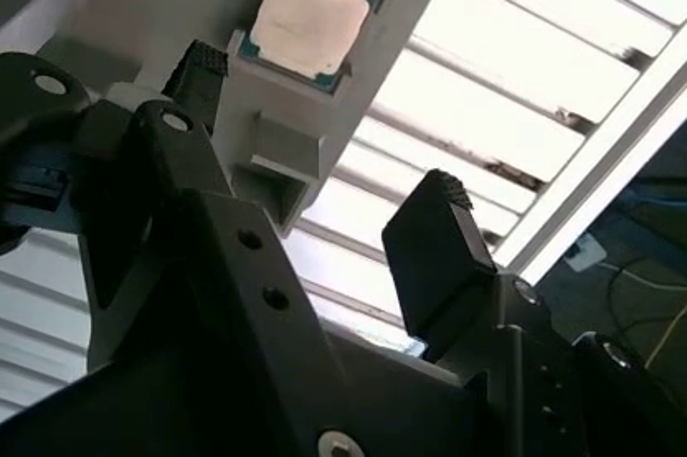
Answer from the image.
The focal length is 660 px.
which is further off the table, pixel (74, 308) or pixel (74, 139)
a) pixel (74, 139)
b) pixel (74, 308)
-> a
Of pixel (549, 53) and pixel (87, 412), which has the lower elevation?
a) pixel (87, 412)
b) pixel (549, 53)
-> b
